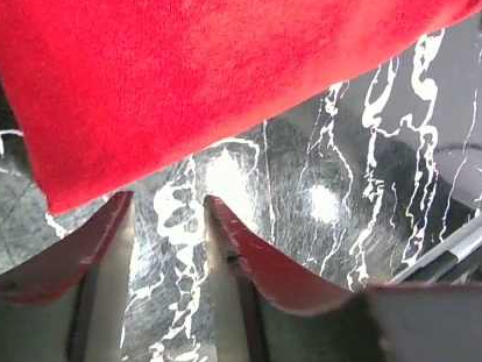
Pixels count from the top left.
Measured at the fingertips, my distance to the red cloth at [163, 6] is 0.066m.
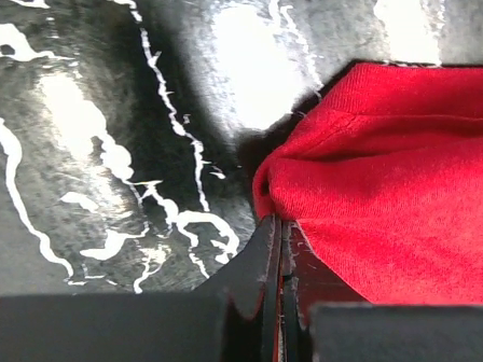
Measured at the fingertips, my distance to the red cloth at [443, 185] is 0.060m.
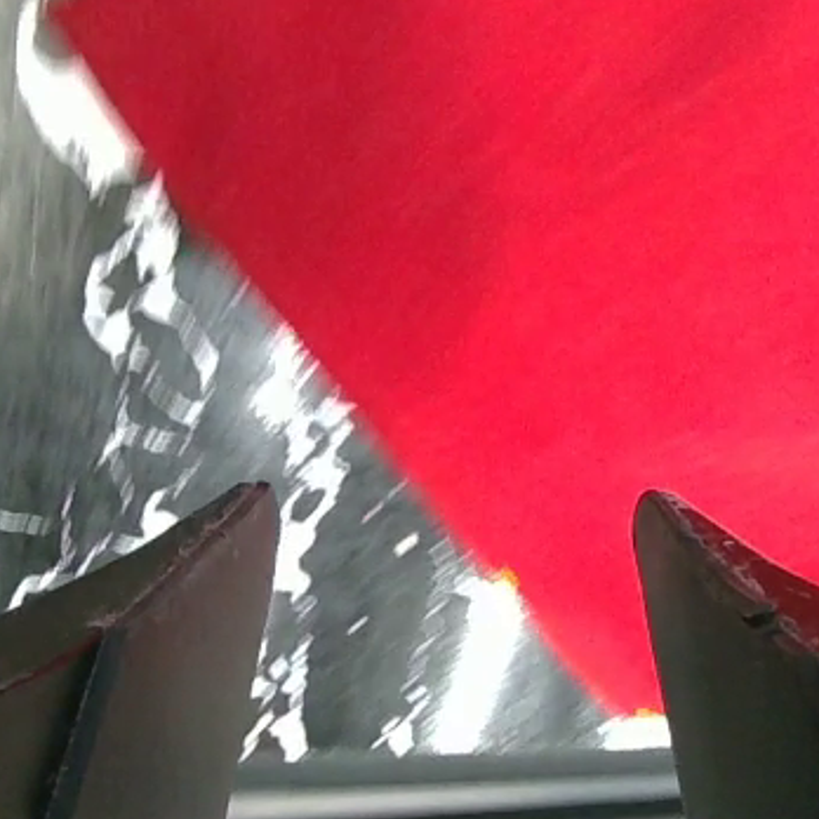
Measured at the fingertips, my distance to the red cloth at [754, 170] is 0.105m.
